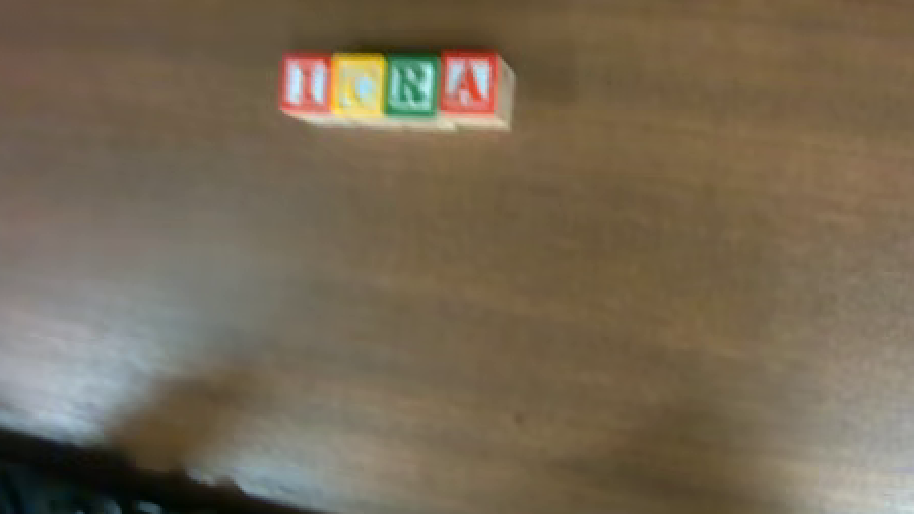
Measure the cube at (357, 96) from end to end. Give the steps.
Physical size: about 3.5 cm
Edge pixels: (356, 123), (359, 54)
Size in pixels = sqrt((359 - 356)^2 + (123 - 54)^2) = 69 px
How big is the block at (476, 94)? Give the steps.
Physical size: about 3.6 cm
Edge pixels: (475, 126), (478, 52)
Size in pixels = sqrt((478 - 475)^2 + (126 - 52)^2) = 74 px
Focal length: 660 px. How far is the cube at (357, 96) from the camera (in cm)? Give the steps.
Depth = focal length * physical size / size in pixels = 660 * 3.5 / 69 = 33.5 cm
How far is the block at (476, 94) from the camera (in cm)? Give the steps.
Depth = focal length * physical size / size in pixels = 660 * 3.6 / 74 = 32.1 cm
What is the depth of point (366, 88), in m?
0.34
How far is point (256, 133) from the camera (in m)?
0.39
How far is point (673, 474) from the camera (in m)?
0.35
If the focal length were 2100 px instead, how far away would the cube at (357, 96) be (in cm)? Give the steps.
Depth = focal length * physical size / size in pixels = 2100 * 3.5 / 69 = 106.5 cm
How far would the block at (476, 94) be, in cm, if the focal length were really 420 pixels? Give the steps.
Depth = focal length * physical size / size in pixels = 420 * 3.6 / 74 = 20.4 cm
